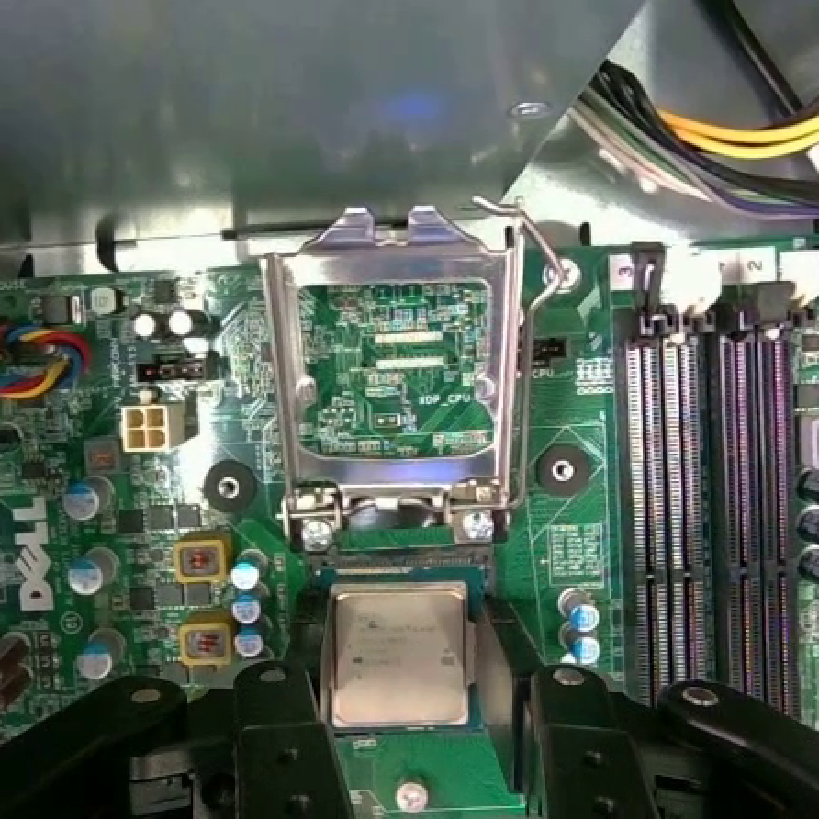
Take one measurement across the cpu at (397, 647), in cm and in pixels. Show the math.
Actual size ≈ 3.3 cm
Endpoints: (397, 583), (399, 728)
Apparent size = √((399 - 397)² + (728 - 583)²) = 145 px
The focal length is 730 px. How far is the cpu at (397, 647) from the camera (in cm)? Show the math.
Distance from the camera = focal length × actual size / apparent size = 730 × 3.3 / 145 = 16.6 cm
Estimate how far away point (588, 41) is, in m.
0.073
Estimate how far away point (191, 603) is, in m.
0.165
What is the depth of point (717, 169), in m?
0.151
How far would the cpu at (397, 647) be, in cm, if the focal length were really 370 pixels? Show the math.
Distance from the camera = focal length × actual size / apparent size = 370 × 3.3 / 145 = 8.4 cm
